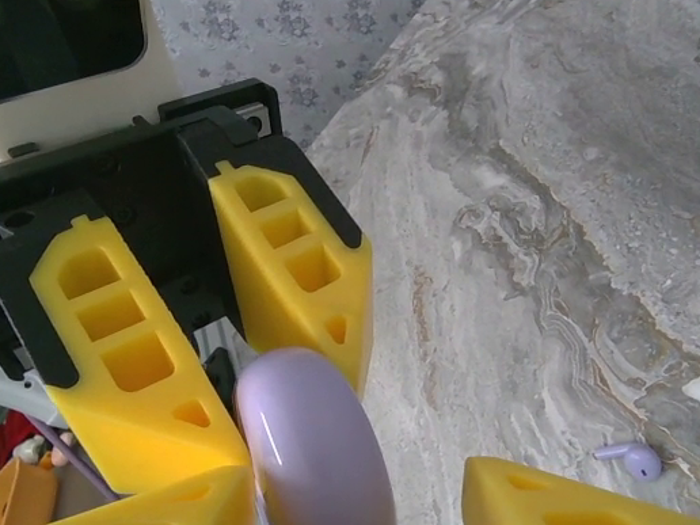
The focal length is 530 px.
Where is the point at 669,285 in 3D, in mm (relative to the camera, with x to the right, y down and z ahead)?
(175, 13, 288)

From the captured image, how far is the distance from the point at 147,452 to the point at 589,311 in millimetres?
283

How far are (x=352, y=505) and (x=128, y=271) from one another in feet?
0.214

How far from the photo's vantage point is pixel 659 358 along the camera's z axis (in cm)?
27.4

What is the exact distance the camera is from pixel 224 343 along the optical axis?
598mm

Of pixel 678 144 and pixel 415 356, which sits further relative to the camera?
pixel 415 356

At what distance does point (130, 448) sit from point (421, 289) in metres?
0.340

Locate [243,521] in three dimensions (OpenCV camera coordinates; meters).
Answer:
(-0.017, 0.041, 0.081)

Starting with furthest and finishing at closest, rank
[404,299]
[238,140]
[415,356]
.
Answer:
[404,299], [415,356], [238,140]

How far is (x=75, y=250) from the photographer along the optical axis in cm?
11.1

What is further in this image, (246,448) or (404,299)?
(404,299)

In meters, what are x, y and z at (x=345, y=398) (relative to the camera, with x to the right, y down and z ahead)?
(-0.001, 0.023, 0.090)

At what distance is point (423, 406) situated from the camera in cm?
36.9

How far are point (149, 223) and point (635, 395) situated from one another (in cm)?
25.5

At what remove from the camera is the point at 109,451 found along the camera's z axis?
99 millimetres

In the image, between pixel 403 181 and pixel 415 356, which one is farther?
pixel 403 181

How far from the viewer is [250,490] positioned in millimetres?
86

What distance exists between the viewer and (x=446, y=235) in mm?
430

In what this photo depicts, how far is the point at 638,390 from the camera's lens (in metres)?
0.274

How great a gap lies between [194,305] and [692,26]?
0.375 m

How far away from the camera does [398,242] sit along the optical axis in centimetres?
47.0

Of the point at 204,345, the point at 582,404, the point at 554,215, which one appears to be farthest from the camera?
the point at 204,345

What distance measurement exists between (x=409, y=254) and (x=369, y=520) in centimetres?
37.4
